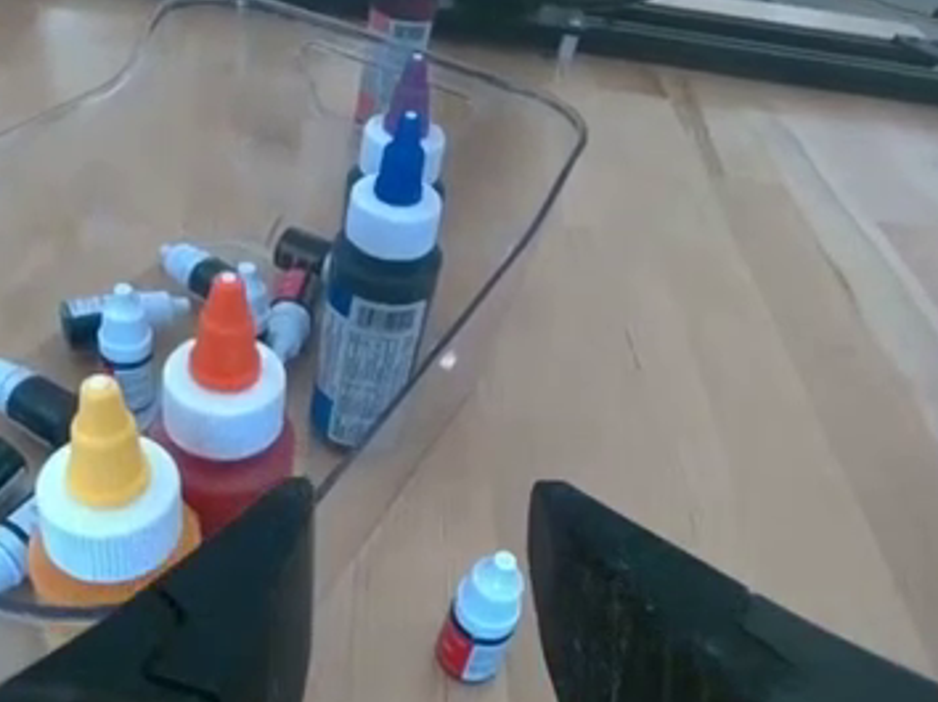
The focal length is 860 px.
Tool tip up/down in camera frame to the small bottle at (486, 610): down
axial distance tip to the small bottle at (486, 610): 0.097 m
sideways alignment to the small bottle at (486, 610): 0.026 m right
